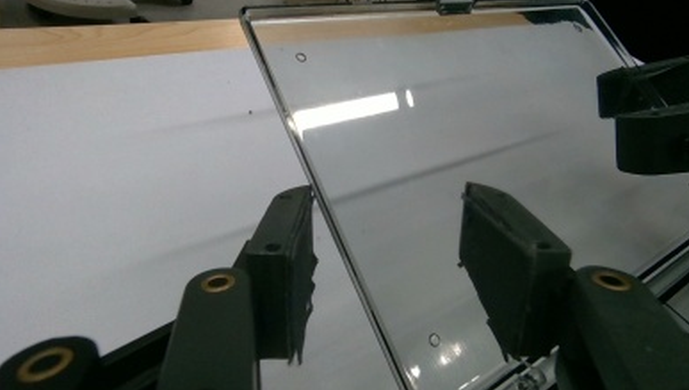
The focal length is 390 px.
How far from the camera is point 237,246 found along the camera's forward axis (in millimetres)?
160

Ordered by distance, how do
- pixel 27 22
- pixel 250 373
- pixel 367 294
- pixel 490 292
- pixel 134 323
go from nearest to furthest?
pixel 250 373 → pixel 490 292 → pixel 134 323 → pixel 367 294 → pixel 27 22

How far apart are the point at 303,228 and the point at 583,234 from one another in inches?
6.96

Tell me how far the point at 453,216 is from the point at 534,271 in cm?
12.0

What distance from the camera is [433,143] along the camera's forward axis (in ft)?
0.705

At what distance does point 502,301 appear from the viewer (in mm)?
77

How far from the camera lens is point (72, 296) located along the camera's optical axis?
0.440ft

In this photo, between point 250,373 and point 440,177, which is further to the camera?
point 440,177

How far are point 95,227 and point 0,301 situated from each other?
0.038m

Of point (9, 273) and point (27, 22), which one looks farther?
point (27, 22)

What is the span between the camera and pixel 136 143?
19.2 cm

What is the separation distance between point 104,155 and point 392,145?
0.142m

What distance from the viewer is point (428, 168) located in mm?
202

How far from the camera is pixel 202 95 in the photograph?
0.754ft

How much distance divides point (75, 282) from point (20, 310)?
1.7 cm

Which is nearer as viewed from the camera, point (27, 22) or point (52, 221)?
point (52, 221)

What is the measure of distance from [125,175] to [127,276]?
5.6cm

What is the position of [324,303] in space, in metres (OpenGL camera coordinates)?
(-0.007, -0.042, -0.149)

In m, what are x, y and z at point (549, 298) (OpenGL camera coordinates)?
(0.037, -0.019, -0.069)

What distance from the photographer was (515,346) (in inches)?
2.82

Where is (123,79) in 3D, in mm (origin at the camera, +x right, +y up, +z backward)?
(-131, 69, -227)

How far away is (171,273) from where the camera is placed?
14.7cm

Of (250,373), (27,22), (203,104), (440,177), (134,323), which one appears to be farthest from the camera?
(27,22)
